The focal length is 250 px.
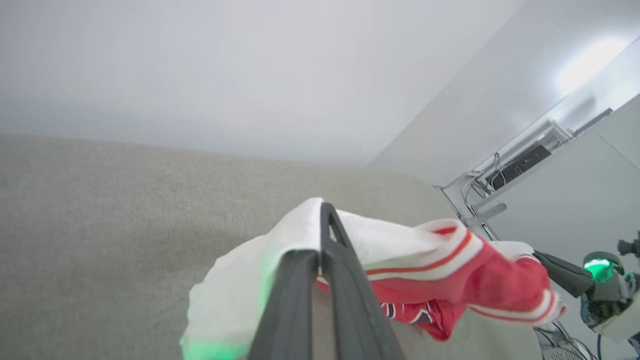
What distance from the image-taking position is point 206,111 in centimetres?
40.1

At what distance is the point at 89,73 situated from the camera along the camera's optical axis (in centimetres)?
30.0

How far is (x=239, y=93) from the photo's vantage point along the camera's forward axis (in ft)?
1.304

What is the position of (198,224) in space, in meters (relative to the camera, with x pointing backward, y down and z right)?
(-0.252, 0.052, -0.122)

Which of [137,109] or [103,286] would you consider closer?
[103,286]

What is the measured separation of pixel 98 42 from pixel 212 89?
0.462ft

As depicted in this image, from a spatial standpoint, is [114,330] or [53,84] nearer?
[114,330]

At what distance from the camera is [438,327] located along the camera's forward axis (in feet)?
0.990

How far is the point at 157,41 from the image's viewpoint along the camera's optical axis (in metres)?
0.302

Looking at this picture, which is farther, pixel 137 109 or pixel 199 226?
pixel 137 109

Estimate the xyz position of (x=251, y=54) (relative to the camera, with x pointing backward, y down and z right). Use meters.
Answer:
(-0.357, -0.174, -0.096)

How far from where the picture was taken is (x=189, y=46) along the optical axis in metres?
0.319

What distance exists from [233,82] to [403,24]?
300 mm

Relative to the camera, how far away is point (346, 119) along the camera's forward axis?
54.0 centimetres

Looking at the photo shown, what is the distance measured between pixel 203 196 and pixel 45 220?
128 mm

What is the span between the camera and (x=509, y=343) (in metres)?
0.400

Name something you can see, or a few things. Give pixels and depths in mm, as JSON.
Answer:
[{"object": "pale wall", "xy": [250, 75], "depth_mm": 381}]
